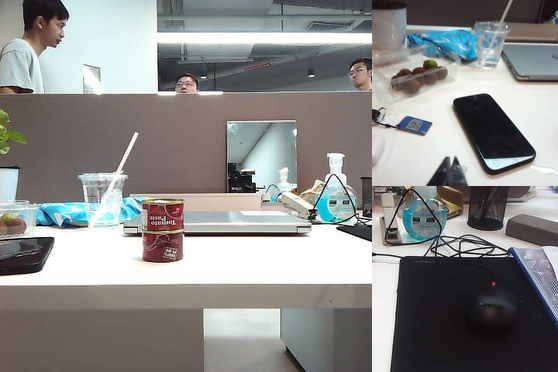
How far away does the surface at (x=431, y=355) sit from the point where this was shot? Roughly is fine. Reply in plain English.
It's roughly 29 centimeters from the lens.
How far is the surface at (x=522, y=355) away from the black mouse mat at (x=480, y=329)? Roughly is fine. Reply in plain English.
Best guess: 6 centimeters.
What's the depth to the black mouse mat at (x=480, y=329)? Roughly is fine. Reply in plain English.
34 centimeters from the camera.
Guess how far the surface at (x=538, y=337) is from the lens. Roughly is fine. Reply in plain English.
Depth: 34 centimeters.
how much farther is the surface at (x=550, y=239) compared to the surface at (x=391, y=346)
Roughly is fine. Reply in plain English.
The surface at (x=550, y=239) sits 28 centimeters further back.
